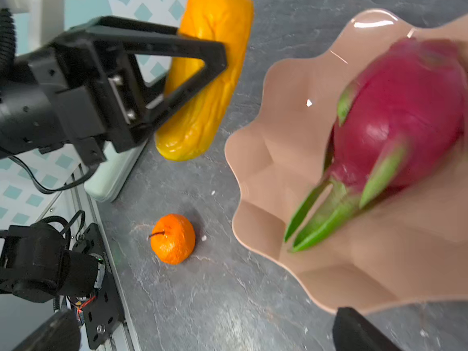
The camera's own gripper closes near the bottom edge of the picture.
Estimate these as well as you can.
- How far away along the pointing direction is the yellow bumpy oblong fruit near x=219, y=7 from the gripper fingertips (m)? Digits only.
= 0.134
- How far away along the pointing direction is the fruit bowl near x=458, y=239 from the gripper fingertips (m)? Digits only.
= 0.082
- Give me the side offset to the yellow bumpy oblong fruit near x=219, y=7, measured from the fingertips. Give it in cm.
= right by 1.0
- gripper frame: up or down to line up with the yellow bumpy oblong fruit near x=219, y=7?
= up
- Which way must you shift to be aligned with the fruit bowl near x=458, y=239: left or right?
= right
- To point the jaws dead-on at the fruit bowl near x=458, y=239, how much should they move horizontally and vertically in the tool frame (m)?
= right by 0.173, down by 0.032
